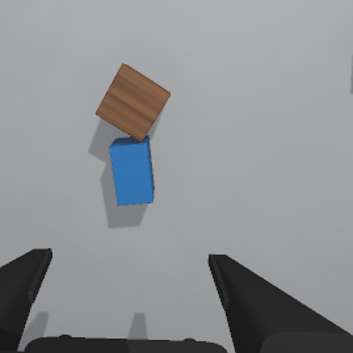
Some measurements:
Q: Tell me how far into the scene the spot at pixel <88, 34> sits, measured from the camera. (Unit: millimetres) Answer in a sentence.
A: The spot at pixel <88, 34> is at a depth of 249 millimetres.
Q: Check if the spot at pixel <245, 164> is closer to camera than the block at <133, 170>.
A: No.
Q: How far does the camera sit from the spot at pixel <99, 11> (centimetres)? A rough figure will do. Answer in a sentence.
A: From the lens, the spot at pixel <99, 11> is about 24 centimetres away.
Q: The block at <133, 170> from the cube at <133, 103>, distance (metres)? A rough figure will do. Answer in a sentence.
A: The actual distance between the block at <133, 170> and the cube at <133, 103> is close to 0.05 metres.
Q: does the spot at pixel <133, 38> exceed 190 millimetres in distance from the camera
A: Yes.
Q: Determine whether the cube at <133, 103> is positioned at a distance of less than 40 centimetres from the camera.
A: Yes.
